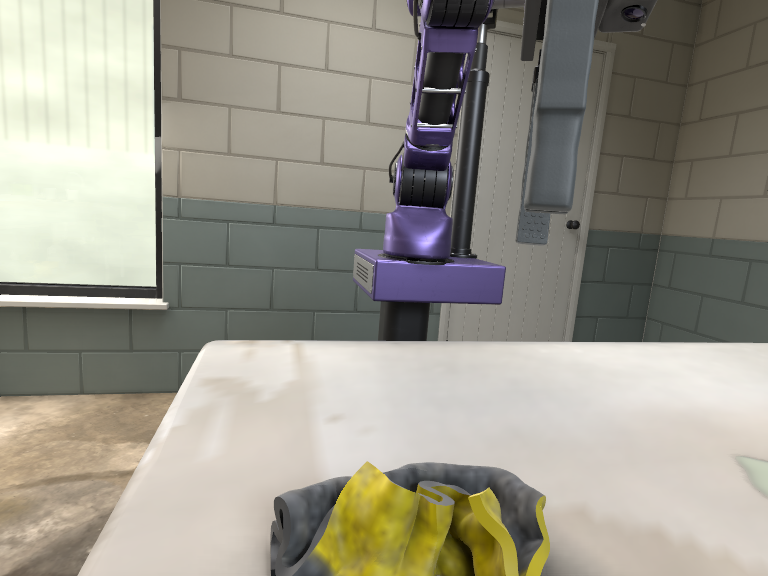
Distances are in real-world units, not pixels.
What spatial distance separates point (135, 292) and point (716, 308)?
10.252 ft

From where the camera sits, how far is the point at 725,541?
199 mm

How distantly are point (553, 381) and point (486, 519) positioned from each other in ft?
0.894

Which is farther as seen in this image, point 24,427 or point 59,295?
point 59,295

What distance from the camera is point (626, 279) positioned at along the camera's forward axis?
2.792 meters

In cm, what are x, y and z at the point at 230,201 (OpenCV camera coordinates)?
(-76.5, -43.1, 217.2)

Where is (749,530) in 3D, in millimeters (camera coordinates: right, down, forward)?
(175, 116, 208)

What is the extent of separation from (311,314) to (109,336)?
99.0 centimetres

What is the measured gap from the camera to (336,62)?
7.118 feet

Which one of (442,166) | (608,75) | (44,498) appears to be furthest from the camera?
(608,75)

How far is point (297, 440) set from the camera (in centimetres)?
25.9

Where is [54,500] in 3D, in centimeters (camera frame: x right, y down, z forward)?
(-106.8, 68.9, 141.3)

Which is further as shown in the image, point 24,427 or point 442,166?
point 24,427

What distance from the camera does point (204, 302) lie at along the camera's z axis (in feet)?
7.299

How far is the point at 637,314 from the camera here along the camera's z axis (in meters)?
2.861

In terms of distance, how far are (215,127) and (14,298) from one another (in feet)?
4.040

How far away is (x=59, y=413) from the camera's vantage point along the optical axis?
197.0cm

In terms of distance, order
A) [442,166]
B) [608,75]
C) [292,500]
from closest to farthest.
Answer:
[292,500] → [442,166] → [608,75]

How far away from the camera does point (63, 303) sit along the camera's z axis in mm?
2043

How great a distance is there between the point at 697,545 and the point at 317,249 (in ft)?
7.204

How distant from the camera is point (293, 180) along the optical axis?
7.286 ft

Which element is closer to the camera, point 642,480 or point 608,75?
point 642,480

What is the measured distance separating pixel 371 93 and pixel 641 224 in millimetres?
1860
